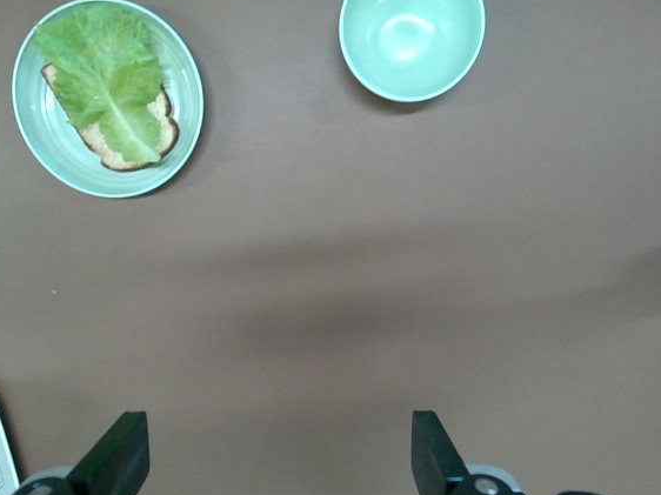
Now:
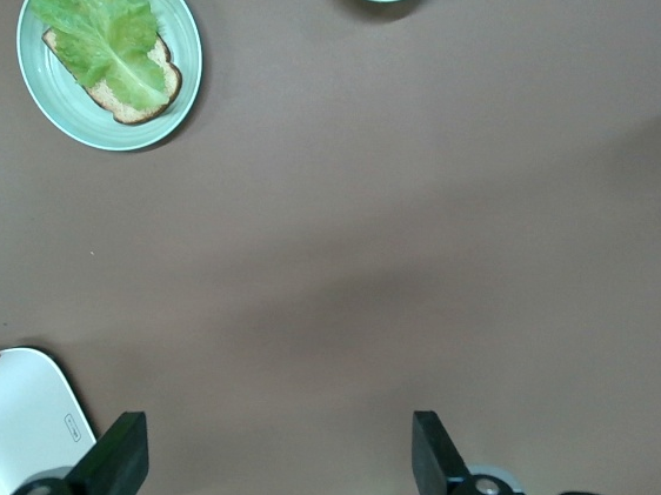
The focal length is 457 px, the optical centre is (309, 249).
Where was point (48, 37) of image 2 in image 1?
[48, 70]
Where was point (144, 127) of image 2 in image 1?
[131, 175]
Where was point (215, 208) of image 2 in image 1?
[191, 268]
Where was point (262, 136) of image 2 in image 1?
[251, 205]
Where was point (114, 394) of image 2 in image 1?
[50, 441]
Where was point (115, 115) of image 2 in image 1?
[103, 159]
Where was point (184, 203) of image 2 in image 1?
[159, 258]
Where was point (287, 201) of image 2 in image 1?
[266, 274]
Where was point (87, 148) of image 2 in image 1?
[65, 187]
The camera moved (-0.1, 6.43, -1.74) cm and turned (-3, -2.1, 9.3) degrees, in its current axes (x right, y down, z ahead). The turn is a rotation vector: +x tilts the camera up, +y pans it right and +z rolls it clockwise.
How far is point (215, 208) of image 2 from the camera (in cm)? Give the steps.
Match in image 1: (191, 268)
Lens distortion: small
With the camera's turn undone = (191, 268) rotated by (3, 2.1, -9.3) degrees = (211, 261)
Disparity in y = 261 - 208 = 53 px
Pixels from centre = 261 - 249 = 12 px
Depth = (focal length * move down - pixels from centre * move ahead) / disparity = (457 * 6.43 - 12 * (-1.74)) / 53 = (2938.51 - (-20.88)) / 53 = 2959.39 / 53 = 55.8 cm
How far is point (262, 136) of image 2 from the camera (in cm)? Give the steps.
Match in image 1: (251, 205)
Lens distortion: small
With the camera's turn undone = (251, 205) rotated by (3, 2.1, -9.3) degrees = (259, 190)
Disparity in y = 190 - 136 = 54 px
Pixels from centre = 190 - 249 = -59 px
Depth = (focal length * move down - pixels from centre * move ahead) / disparity = (457 * 6.43 - (-59) * (-1.74)) / 54 = (2938.51 - 102.66) / 54 = 2835.85 / 54 = 52.5 cm
